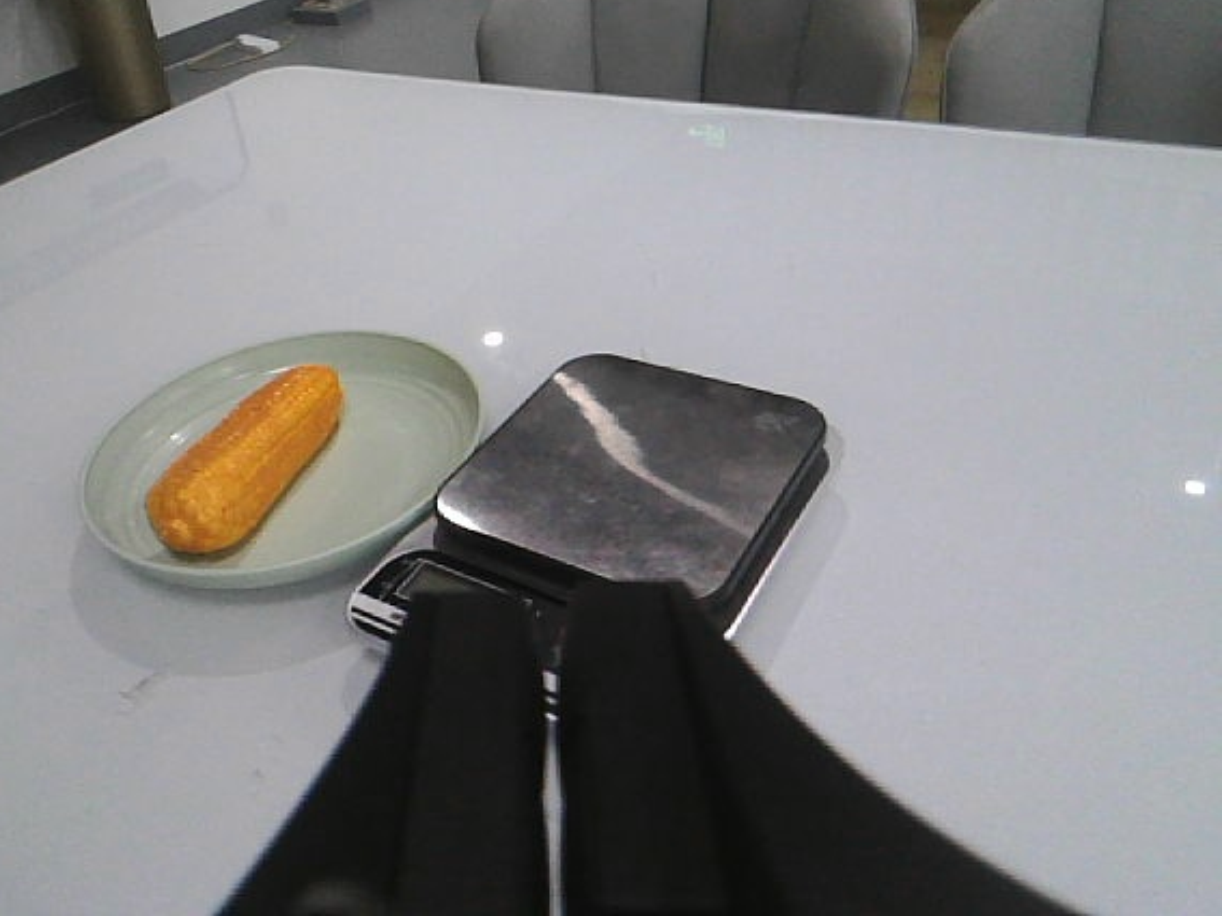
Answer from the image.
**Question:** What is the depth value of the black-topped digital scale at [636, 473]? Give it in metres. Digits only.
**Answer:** 0.453

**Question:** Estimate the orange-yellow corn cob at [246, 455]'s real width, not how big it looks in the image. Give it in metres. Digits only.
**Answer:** 0.046

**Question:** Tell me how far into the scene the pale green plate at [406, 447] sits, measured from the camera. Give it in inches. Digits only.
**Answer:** 21.3

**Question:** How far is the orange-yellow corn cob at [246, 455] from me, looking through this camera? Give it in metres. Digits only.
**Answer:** 0.493

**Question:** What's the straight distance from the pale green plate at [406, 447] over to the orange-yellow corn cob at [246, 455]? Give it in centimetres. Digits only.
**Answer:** 8.4

